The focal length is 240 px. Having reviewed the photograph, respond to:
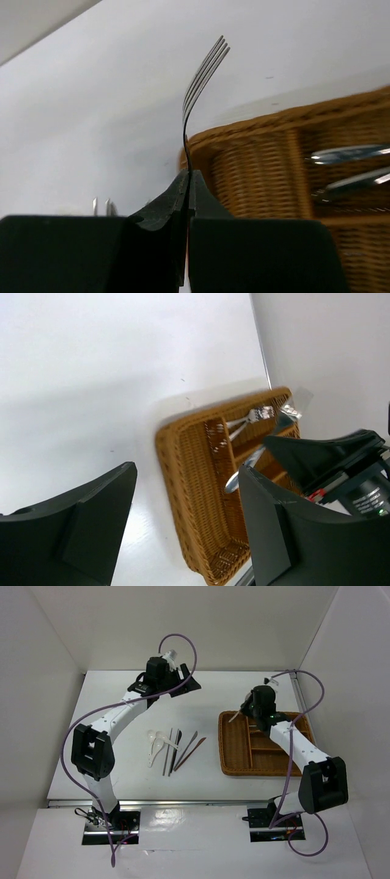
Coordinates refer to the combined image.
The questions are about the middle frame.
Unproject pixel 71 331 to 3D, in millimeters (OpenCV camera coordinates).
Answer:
(-163, -146, 314)

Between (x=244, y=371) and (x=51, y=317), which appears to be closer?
(x=51, y=317)

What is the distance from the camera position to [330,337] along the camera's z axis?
55.7 centimetres

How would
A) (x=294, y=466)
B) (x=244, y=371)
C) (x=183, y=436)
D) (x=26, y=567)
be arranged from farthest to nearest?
(x=244, y=371) → (x=183, y=436) → (x=294, y=466) → (x=26, y=567)

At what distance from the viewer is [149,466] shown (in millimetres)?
384

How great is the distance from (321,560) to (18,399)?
327 mm

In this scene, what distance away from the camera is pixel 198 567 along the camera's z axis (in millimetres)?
389

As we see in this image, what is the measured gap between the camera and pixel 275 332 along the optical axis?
64.4 cm

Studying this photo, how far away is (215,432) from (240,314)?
31.8 centimetres

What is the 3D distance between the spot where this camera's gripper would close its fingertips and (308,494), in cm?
19.1

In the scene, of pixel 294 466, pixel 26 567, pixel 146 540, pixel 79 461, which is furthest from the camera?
pixel 146 540

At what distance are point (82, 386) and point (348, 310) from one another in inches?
22.27

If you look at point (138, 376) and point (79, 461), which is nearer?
point (79, 461)

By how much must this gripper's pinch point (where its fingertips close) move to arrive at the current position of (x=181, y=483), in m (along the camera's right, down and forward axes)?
(-0.014, 0.044, 0.198)

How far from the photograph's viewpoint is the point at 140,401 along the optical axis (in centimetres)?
37.9

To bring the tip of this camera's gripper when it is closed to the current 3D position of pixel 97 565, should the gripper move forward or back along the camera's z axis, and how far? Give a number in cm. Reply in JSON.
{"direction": "back", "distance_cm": 5.4}

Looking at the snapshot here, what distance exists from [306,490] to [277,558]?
0.743 ft

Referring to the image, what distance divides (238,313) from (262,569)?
59.0 cm

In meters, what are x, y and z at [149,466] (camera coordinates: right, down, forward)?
(-0.073, 0.040, 0.385)

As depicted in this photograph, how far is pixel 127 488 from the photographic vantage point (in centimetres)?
13.5

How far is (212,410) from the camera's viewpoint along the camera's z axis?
40.0 centimetres

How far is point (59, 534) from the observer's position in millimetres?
69

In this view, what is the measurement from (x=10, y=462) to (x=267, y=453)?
1.689 feet

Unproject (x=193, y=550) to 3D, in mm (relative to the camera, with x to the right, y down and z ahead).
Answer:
(-3, 173, 380)

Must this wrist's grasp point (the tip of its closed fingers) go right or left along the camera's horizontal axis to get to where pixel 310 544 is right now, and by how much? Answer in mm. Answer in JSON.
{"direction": "right", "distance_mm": 34}

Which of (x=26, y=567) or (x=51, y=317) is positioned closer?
(x=26, y=567)

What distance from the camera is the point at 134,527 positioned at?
1.191 feet
